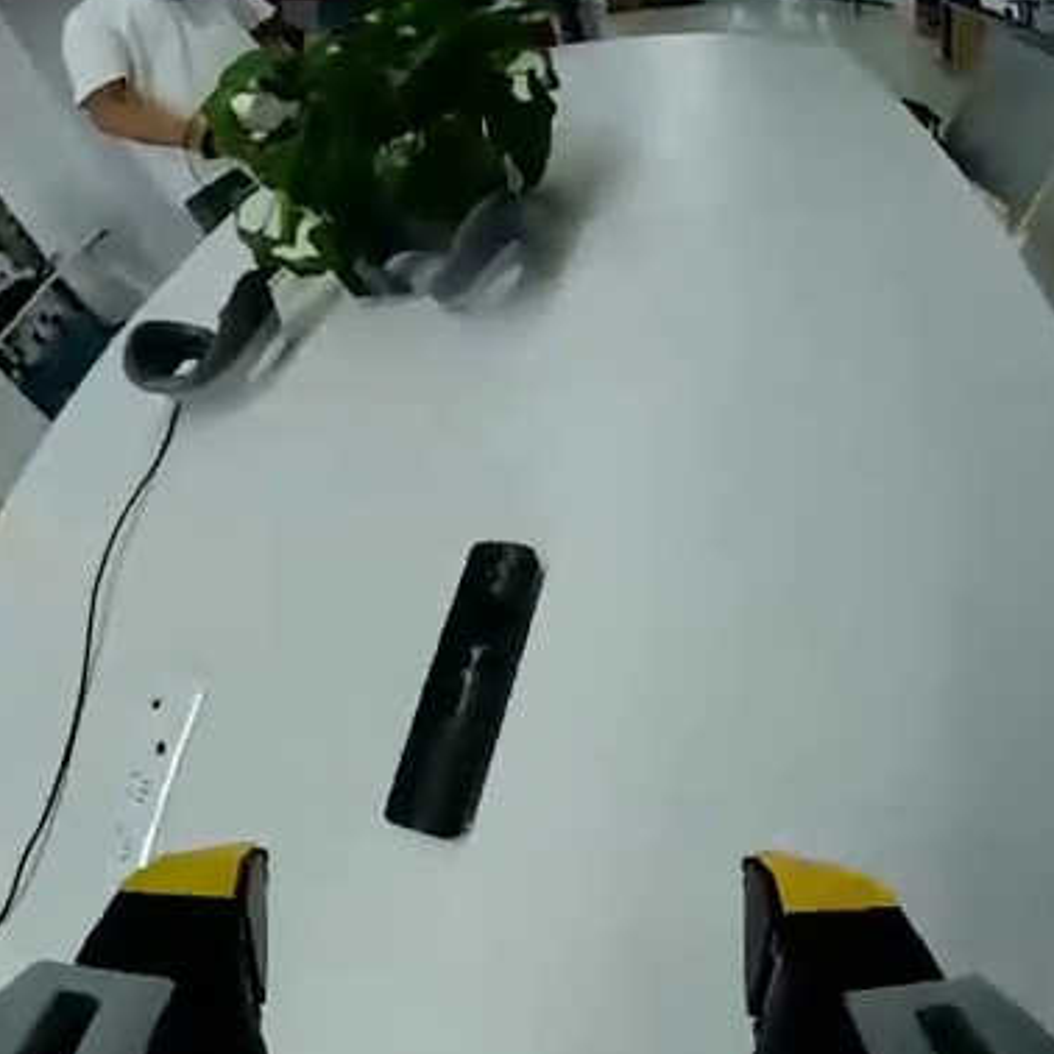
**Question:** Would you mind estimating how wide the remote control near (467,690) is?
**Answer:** Just about 4.1 centimeters.

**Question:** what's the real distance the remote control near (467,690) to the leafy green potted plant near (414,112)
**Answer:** I get 43.8 centimeters.

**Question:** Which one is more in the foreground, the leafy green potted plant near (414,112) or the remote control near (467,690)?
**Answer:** It looks like the remote control is nearer.

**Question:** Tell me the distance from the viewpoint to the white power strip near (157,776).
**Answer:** About 30.7 centimeters.

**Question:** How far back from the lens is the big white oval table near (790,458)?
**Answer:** Around 29.5 centimeters.

